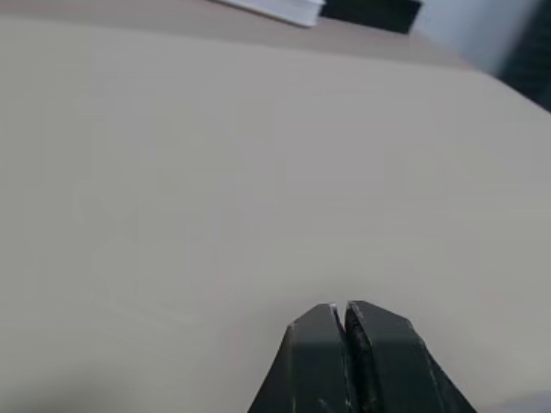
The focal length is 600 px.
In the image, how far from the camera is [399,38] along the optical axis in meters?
0.715

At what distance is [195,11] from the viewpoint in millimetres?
492

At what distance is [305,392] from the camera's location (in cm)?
6.9

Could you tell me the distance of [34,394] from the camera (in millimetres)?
137

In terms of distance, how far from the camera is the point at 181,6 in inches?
19.19

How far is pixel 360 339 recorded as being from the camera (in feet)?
0.258

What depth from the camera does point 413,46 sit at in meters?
0.708

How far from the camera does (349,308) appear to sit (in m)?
0.087

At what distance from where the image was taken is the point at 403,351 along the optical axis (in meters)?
0.075
